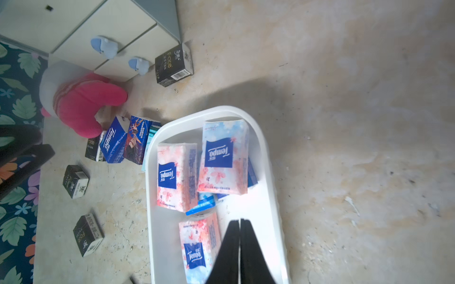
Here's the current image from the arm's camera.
Input: The storage box @ (75, 179) — how wide is it in reality, in centimetres? Roughly is fine. Write numbers in words.
Output: Six centimetres.
Input: For the storage box @ (75, 179) and the pink-and-white blossom-printed packet @ (176, 188), which is farther from the camera?
Output: The storage box.
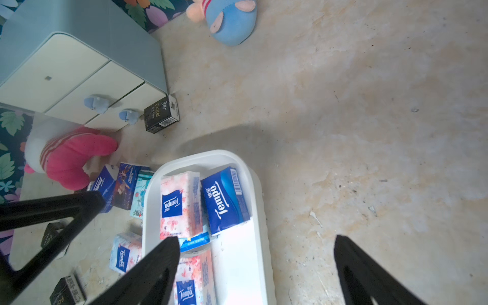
Input: The pink-and-white blossom-printed packet @ (182, 225) — how wide is it in reality, in centimetres? Roughly is fine. Write numbers in words.
Output: Five centimetres.
Input: For the white shallow plastic tray @ (241, 256) and the pink-and-white blossom-printed packet @ (182, 225), which is farther from the camera?
Output: The white shallow plastic tray.
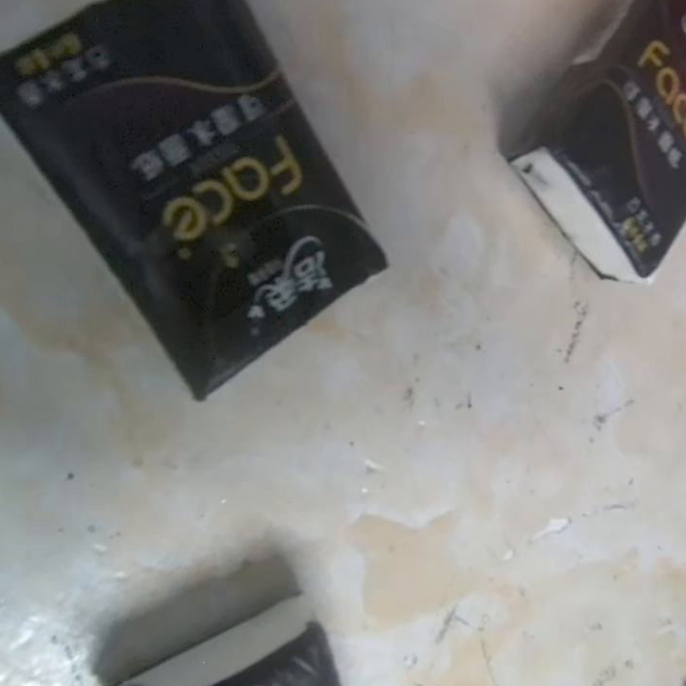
Input: The black packet @ (145, 99) — how wide is it in reality, in centimetres? Roughly is fine. Write numbers in words.
Output: Four centimetres.
